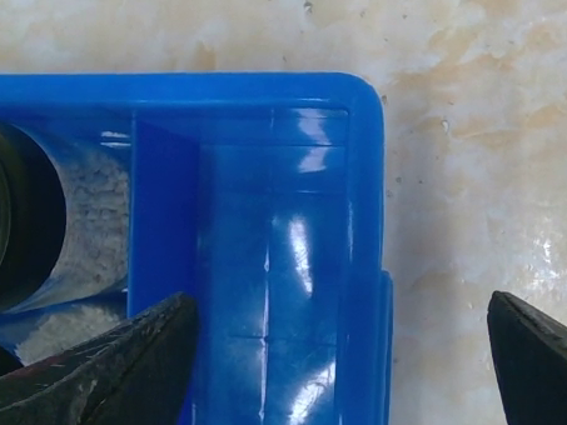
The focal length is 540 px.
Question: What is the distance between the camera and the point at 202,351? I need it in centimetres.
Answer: 26.1

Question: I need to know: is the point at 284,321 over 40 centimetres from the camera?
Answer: nope

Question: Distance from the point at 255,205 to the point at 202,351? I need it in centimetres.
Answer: 7.4

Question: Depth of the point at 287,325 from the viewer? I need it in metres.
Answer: 0.252

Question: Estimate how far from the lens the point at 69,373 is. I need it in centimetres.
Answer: 9.2

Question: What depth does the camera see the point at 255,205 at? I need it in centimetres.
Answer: 25.6

